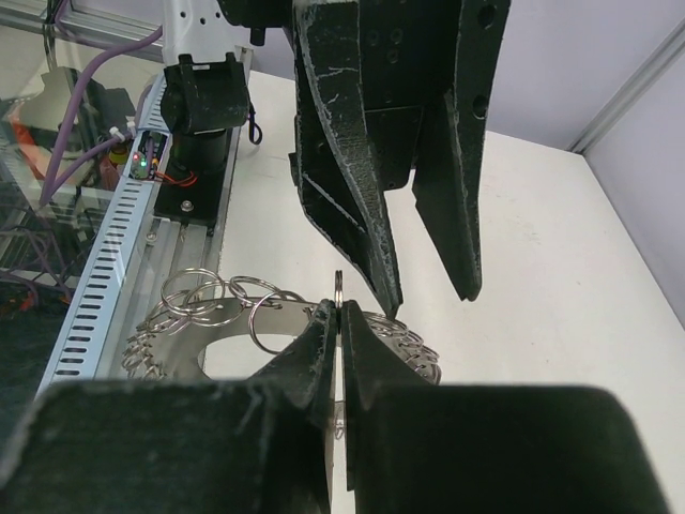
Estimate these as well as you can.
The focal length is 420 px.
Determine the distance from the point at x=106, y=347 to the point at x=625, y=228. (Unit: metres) 0.851 metres.
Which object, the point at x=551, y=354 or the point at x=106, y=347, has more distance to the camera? The point at x=551, y=354.
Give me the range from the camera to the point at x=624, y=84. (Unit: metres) 0.809 metres.
